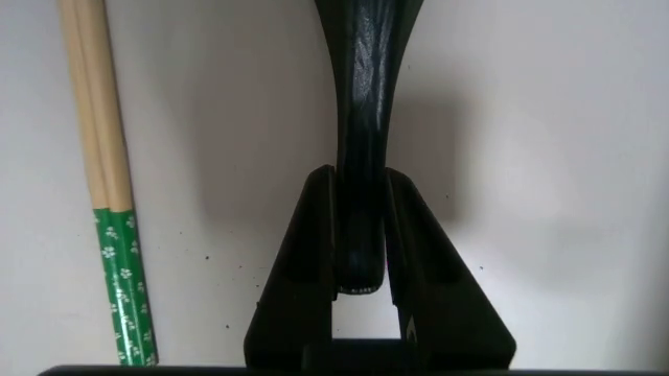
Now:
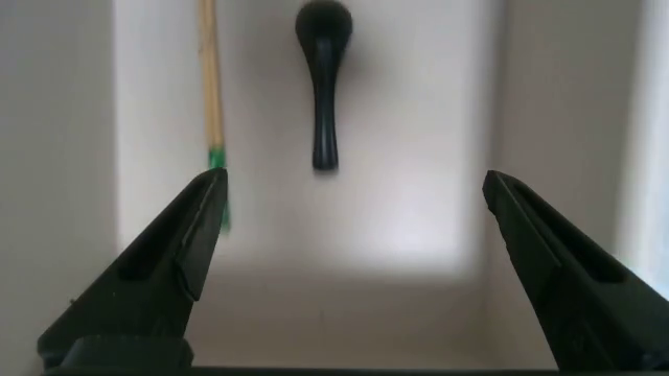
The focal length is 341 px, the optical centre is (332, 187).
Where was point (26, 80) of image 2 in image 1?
out of view
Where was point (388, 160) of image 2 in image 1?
[477, 232]
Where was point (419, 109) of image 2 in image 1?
[555, 132]
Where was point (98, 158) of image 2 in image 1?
out of view
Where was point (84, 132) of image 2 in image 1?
out of view
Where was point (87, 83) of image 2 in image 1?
out of view
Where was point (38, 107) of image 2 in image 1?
out of view
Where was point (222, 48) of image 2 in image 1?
out of view
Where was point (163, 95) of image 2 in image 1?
out of view
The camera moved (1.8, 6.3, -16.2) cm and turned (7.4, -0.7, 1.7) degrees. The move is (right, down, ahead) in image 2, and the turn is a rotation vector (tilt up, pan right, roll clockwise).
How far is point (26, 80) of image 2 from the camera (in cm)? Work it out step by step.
In image 1: out of view, so can't triangulate
Depth by eye ≈ 21.1 cm
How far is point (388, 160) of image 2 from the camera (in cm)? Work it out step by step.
In image 1: (477, 232)
Lens distortion: small
Without the rotation = (477, 232) rotated by (-7.4, 0.7, -1.7) degrees = (488, 274)
Shift in y = 274 − 160 = 114 px
Pixels from centre = 274 − 187 = 87 px
Depth = (focal length × move down − pixels from centre × move ahead) / shift = (341 × 6.3 − 87 × (-16.2)) / 114 = (2148.3 − (-1409.4)) / 114 = 3557.7 / 114 = 31.2 cm
